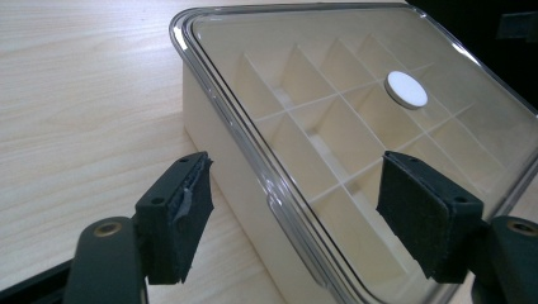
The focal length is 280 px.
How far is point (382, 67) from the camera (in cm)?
30.1
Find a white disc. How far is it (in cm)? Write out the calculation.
Position in the image: (406, 89)
Opposite edges: (389, 74), (422, 107)
Size in the image = sqrt((422 - 389)**2 + (107 - 74)**2) = 47 px
Actual size ~ 3.5 cm
Depth = focal length * actual size / size in the image = 280 * 3.5 / 47 = 20.9 cm
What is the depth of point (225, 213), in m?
0.195
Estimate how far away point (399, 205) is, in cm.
8.8
